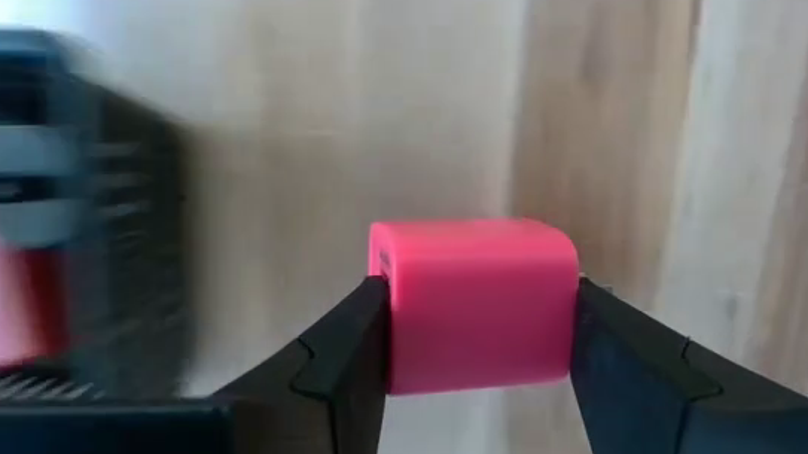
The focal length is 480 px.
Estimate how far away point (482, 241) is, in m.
0.09
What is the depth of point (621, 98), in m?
0.13
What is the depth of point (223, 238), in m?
0.15
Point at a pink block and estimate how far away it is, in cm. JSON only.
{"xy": [481, 274], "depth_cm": 8.8}
